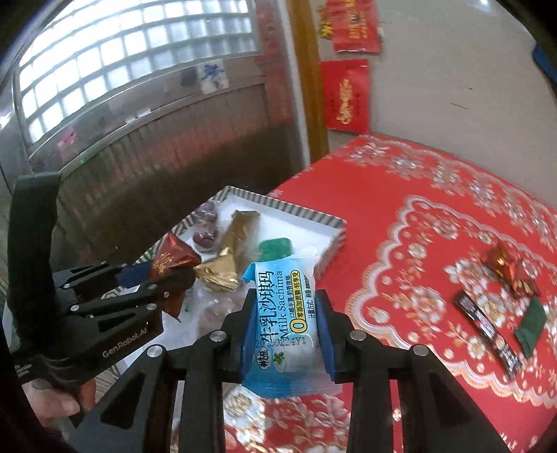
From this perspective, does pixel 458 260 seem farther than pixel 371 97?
No

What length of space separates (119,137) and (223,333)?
17.55 inches

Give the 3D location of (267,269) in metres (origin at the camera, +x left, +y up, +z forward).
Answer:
(0.009, -0.016, 0.116)

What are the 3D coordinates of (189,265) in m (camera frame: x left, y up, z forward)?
(0.082, -0.022, 0.172)

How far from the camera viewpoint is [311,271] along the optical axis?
0.393 ft

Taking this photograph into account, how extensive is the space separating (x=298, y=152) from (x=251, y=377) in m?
0.764

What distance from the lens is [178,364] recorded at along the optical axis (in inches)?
2.50

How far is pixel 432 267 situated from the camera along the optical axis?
0.749 feet

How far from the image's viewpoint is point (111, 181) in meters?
0.326

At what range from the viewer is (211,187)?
53.6 centimetres

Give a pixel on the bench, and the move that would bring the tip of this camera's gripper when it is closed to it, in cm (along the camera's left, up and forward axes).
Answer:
[435,195], offset (-28.9, 12.1, 20.0)

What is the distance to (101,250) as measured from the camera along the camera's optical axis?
35.1 cm

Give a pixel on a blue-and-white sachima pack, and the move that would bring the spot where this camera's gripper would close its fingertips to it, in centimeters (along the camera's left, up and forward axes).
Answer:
(284,321), offset (0.1, -0.3, -2.9)

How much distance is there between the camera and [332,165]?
44.8 centimetres

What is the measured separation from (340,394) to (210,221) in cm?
27.2

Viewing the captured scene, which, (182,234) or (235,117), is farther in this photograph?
(235,117)

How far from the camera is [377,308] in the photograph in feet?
0.684

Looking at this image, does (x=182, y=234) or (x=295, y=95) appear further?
(x=295, y=95)

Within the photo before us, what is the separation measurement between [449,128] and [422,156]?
6.16 inches

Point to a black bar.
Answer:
(487, 335)
